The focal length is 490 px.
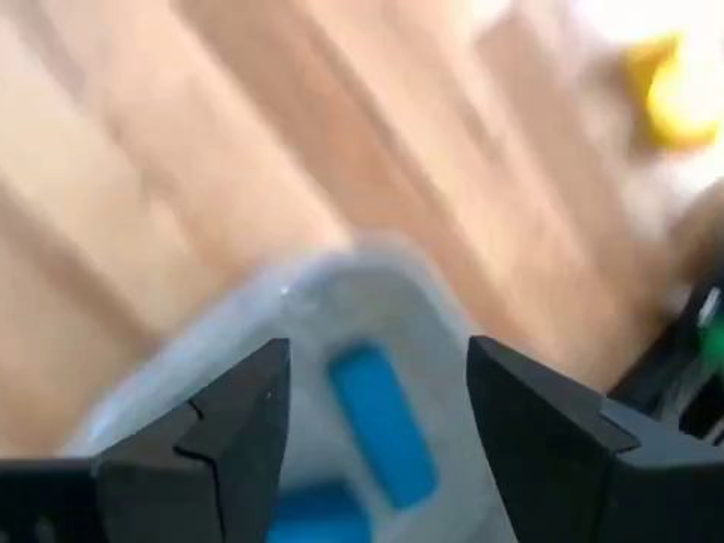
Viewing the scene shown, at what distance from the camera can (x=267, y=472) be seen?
0.084 metres

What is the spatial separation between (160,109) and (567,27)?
7.84 inches

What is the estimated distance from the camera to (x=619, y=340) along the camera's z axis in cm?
28.7

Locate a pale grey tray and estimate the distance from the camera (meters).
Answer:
(297, 326), 0.211 meters

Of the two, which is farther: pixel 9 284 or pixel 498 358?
pixel 9 284

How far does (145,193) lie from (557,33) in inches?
8.22

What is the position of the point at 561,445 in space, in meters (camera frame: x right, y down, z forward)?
(0.028, 0.025, 0.070)

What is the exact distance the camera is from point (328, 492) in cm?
21.9

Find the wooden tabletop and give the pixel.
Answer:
(29, 196)

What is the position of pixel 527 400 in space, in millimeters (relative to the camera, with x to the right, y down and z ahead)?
(26, 21, 79)

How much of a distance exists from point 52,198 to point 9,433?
0.091 meters

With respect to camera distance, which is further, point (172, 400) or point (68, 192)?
point (172, 400)

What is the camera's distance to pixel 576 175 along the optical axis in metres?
0.260

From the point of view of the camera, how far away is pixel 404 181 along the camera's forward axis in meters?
0.225

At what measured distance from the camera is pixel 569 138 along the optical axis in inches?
10.05

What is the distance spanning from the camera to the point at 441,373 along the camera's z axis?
242mm

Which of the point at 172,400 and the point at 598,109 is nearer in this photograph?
the point at 172,400

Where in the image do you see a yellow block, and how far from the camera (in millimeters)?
(674, 83), 260 millimeters

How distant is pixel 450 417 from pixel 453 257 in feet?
0.260

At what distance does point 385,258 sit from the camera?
226 millimetres
